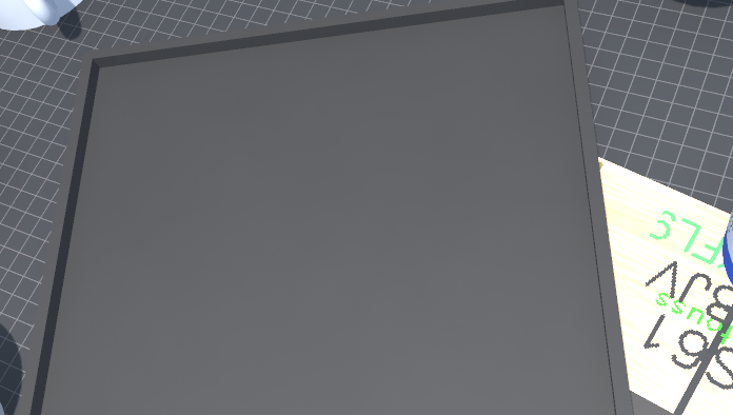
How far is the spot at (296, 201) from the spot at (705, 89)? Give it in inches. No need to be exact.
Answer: 8 in
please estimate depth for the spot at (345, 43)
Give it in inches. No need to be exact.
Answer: Approximately 19 in.
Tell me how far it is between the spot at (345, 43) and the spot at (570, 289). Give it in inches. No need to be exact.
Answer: Close to 7 in.
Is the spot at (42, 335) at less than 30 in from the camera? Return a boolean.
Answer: true
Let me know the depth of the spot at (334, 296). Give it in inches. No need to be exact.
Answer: I'd estimate 16 in.
